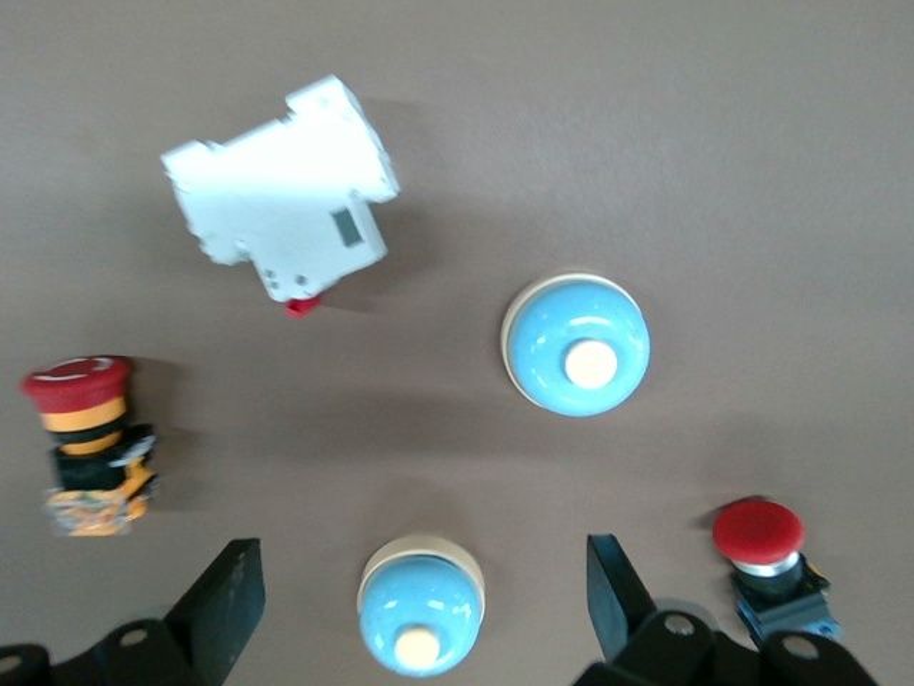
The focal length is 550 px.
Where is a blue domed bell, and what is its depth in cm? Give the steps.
Position in the image: (420, 605)
Edge pixels: (357, 605), (484, 605)
Size in pixels = 484 − 357 = 127 px
Actual size ≈ 6.1 cm
Depth = focal length × actual size ÷ size in pixels = 550 × 6.1 ÷ 127 = 26.4 cm
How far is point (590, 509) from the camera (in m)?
0.274
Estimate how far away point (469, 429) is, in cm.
26.5
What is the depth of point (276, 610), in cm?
29.0
